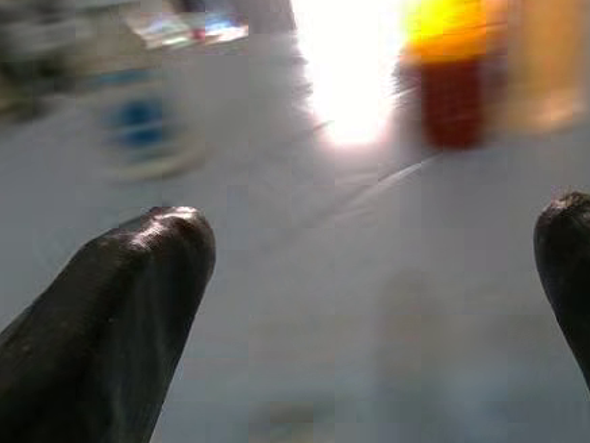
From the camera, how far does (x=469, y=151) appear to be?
0.361 m

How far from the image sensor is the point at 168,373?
3.46 inches

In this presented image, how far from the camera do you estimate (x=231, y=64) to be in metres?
0.766

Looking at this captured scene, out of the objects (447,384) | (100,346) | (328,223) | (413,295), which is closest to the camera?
(100,346)

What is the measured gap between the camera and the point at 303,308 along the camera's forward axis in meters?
0.249

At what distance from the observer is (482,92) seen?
1.133 feet

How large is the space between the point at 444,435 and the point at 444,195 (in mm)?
166

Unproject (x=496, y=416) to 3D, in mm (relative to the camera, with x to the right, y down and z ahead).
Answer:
(68, 66, 183)

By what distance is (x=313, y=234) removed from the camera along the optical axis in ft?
1.006

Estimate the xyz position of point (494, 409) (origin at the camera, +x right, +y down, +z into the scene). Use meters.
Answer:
(0.068, 0.064, 0.185)

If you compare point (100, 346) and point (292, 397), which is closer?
point (100, 346)

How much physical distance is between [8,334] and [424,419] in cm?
15.5

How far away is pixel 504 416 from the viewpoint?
0.598ft

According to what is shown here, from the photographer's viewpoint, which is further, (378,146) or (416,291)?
(378,146)

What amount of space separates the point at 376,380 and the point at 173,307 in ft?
0.449

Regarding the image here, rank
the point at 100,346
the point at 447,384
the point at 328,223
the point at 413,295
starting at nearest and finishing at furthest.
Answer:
the point at 100,346 → the point at 447,384 → the point at 413,295 → the point at 328,223

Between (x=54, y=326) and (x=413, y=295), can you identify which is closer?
(x=54, y=326)

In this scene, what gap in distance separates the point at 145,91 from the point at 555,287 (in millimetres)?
327

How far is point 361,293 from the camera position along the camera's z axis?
25.0 cm

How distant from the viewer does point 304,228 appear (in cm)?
31.3

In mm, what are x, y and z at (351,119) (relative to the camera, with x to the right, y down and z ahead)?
(49, -88, 469)

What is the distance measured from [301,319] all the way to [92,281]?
177mm

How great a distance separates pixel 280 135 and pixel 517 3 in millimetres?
215
